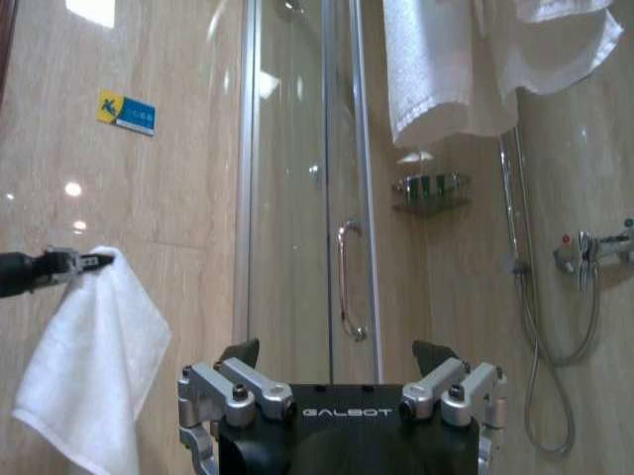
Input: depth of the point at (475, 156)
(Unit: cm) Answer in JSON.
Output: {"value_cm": 127.3}
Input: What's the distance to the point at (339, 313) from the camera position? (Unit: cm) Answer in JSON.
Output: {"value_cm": 55.6}
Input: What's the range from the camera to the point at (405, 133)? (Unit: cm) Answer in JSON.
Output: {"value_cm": 51.7}
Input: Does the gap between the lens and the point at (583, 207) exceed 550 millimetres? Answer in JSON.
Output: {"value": true}
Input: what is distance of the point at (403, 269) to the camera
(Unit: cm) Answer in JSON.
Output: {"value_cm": 131.1}
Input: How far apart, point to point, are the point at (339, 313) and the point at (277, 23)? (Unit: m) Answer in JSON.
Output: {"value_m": 0.760}
